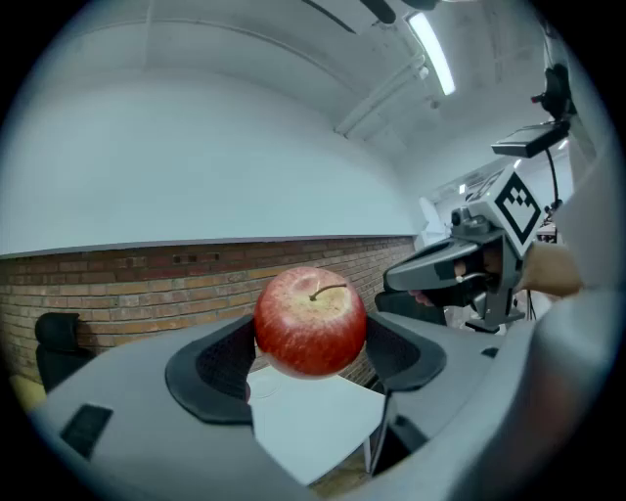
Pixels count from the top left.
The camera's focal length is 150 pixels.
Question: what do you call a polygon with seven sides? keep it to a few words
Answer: a heptagon

Question: I'd like to know which is nearer the camera: the spot at pixel <337, 140> or the apple at <312, 321>. Answer in a sentence.
Answer: In this photo, of the spot at pixel <337, 140> and the apple at <312, 321>, the one closer to the camera is the apple at <312, 321>.

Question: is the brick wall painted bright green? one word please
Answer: no

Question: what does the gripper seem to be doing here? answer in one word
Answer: grasping

Question: Say which is more distant from the camera: the spot at pixel <376, 251> or the spot at pixel <269, 252>. Answer in a sentence.
Answer: Out of the spot at pixel <376, 251> and the spot at pixel <269, 252>, the one further from the camera is the spot at pixel <376, 251>.

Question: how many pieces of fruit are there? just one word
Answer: one

